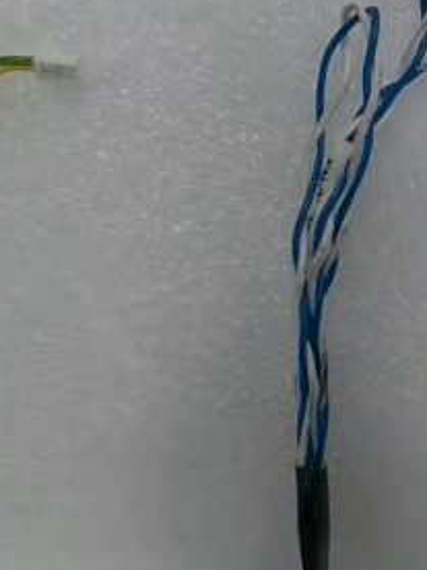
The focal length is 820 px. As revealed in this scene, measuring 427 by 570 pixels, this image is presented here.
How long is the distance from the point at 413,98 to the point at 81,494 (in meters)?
0.08

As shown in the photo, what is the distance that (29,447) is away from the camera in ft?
0.41

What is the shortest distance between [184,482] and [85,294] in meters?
0.03

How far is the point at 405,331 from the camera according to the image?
0.378ft

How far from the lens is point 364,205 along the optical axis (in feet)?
0.38

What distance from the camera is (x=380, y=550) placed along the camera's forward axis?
119 millimetres

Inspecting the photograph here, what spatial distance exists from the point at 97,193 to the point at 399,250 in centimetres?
4.4

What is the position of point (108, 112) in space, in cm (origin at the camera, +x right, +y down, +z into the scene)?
(-1.5, -2.5, 11.8)

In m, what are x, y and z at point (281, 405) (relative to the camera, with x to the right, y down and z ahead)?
(0.010, 0.018, 0.119)

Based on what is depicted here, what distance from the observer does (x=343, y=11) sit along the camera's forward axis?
0.11 meters

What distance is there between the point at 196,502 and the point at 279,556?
0.048 feet

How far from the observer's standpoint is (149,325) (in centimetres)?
12.1

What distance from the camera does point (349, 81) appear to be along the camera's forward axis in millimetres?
113

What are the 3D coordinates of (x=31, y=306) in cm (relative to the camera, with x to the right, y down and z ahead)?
(-2.7, 0.3, 12.3)

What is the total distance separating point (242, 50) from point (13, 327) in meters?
0.05

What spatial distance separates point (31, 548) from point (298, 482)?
4.2 centimetres

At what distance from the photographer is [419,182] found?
0.11 m

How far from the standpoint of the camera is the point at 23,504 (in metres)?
0.13
